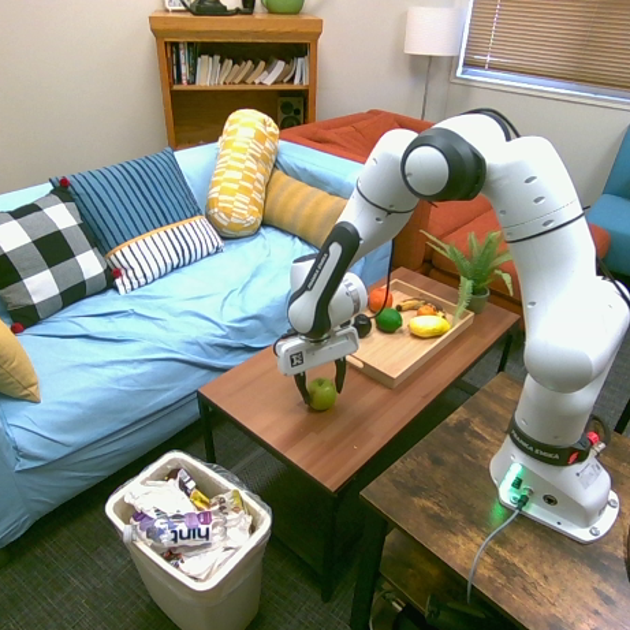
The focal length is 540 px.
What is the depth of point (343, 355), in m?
1.259
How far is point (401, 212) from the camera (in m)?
0.918
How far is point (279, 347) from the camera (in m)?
1.189
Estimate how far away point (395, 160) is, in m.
0.864
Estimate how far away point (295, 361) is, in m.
1.203
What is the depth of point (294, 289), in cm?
115.1
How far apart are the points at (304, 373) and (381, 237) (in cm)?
41.1
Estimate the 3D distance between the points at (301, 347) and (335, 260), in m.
0.294
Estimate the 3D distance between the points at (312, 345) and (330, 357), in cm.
6.0
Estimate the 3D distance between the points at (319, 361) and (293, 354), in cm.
6.9
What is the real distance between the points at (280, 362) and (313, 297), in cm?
23.6
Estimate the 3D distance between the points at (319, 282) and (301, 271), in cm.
13.9
